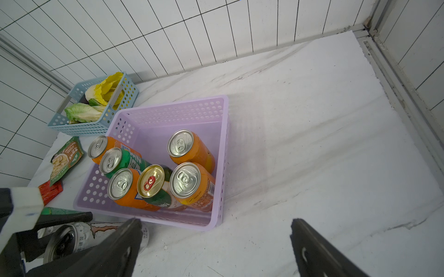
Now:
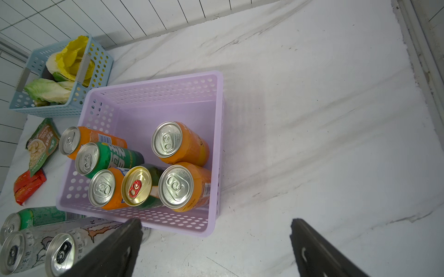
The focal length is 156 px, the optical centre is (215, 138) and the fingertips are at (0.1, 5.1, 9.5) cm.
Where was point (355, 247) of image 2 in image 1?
[356, 254]
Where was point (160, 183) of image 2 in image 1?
[172, 177]
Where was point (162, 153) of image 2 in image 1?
[175, 154]
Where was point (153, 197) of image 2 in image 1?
[164, 191]
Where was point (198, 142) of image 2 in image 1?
[205, 150]
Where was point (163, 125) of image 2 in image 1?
[178, 132]
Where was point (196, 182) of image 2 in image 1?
[203, 177]
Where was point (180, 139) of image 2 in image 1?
[191, 142]
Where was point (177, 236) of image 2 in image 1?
[180, 244]
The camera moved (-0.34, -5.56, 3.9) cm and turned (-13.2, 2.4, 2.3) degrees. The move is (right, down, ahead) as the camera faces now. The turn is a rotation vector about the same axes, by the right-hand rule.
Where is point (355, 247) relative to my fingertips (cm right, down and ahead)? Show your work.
In image 1: (356, 254)
Lens distortion: small
Without the rotation = (356, 254) rotated by (13.2, -2.4, -2.3) degrees = (332, 198)
Disparity in y = 198 - 247 = -49 px
Pixels from centre = 198 - 138 = 60 px
Depth = (focal length * move down - pixels from centre * move ahead) / disparity = (156 * (-5.56) - 60 * 3.9) / (-49) = (-867.36 - 234) / (-49) = -1101.36 / (-49) = 22.5 cm
Right of the camera ≈ 20.3 cm
Down from the camera ≈ 14.8 cm
Offset = (right, down, depth) - fingertips = (20.3, 14.8, 22.5) - (0.1, 5.1, 9.5) = (20.2, 9.7, 13.0) cm
Between the fingers? no
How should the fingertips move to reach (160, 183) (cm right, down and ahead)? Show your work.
In image 1: (172, 177)
Lens distortion: small
Without the rotation = (172, 177) rotated by (13.2, -2.4, -2.3) degrees = (167, 142)
Disparity in y = 142 - 183 = -41 px
Pixels from centre = 142 - 138 = 4 px
Depth = (focal length * move down - pixels from centre * move ahead) / disparity = (156 * (-5.56) - 4 * 3.9) / (-41) = (-867.36 - 15.6) / (-41) = -882.96 / (-41) = 21.5 cm
Right of the camera ≈ -7.7 cm
Down from the camera ≈ 5.8 cm
Offset = (right, down, depth) - fingertips = (-7.7, 5.8, 21.5) - (0.1, 5.1, 9.5) = (-7.8, 0.7, 12.0) cm
Between the fingers? no
